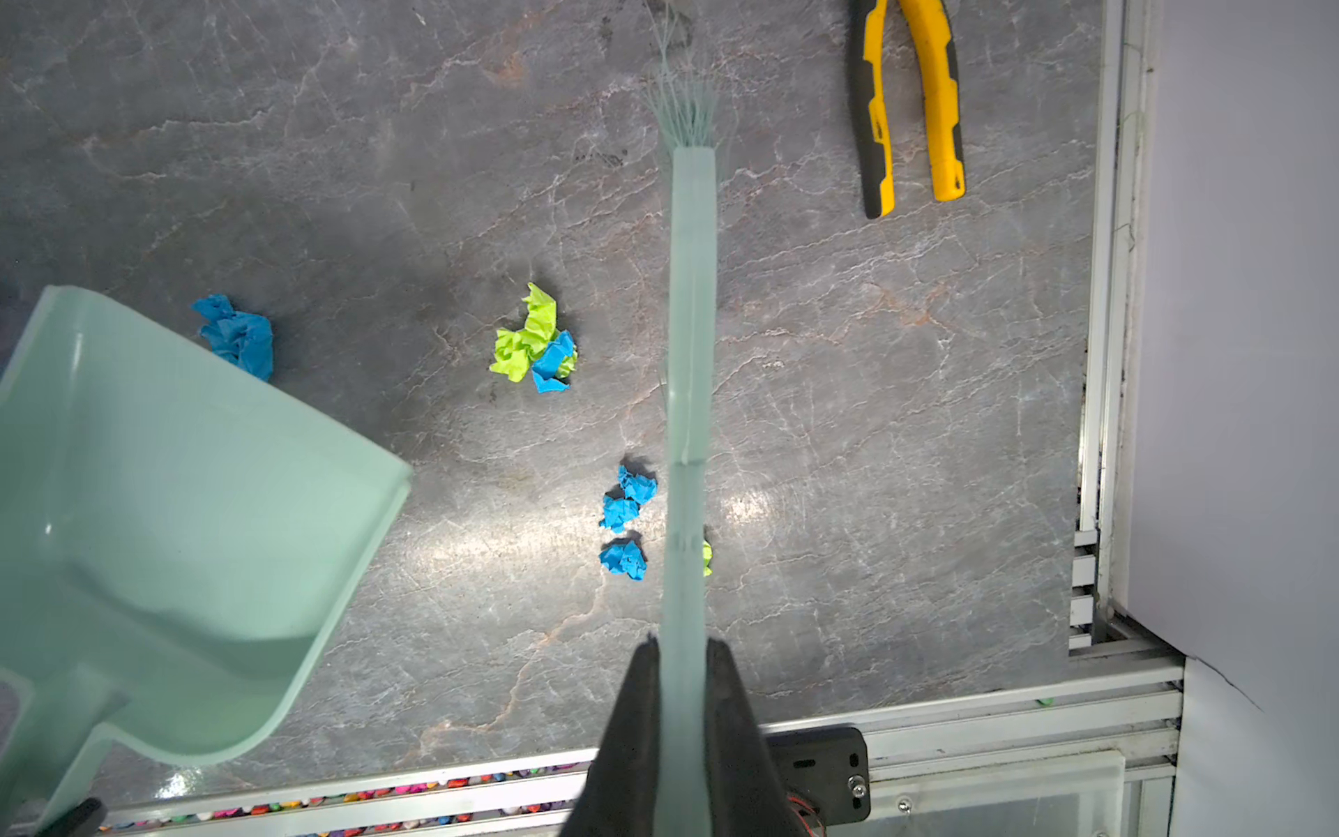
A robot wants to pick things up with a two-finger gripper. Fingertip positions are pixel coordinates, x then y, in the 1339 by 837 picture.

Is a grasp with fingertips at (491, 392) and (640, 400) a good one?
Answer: No

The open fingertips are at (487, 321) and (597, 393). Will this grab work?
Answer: No

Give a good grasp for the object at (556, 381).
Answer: [[462, 339], [614, 350]]

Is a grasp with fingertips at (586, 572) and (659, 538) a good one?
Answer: Yes

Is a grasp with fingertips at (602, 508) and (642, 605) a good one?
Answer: No

